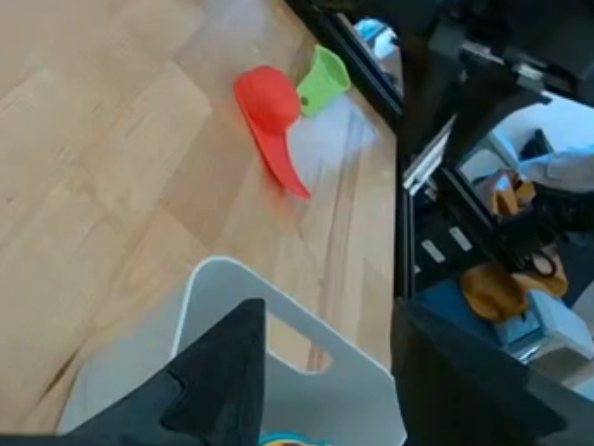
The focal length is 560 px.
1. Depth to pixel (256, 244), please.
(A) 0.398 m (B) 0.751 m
A
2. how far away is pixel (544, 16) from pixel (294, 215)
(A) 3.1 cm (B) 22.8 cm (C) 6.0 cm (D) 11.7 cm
B
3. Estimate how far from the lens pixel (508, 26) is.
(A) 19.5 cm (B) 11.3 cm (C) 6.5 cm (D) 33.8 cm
D
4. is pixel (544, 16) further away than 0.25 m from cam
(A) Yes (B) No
A
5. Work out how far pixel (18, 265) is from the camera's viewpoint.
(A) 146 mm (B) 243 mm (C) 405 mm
B
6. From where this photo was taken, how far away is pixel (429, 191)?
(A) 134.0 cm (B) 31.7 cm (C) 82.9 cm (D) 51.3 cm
C
